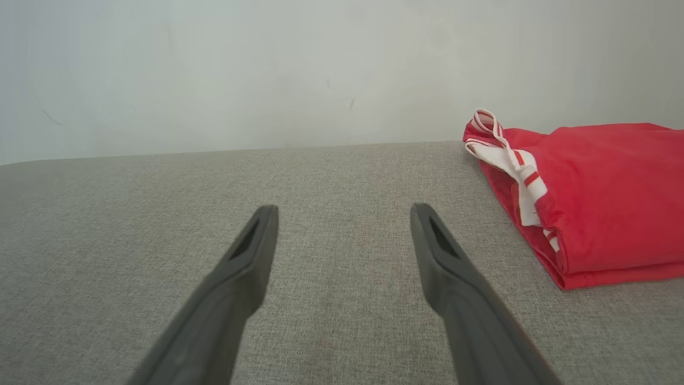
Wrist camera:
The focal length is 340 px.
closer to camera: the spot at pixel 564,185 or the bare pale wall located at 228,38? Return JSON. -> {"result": "spot at pixel 564,185"}
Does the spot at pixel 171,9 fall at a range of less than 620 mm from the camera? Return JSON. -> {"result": true}
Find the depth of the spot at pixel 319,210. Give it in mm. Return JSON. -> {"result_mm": 247}
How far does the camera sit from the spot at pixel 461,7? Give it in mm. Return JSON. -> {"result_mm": 393}
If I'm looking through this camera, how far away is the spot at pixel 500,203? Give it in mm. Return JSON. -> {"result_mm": 230}
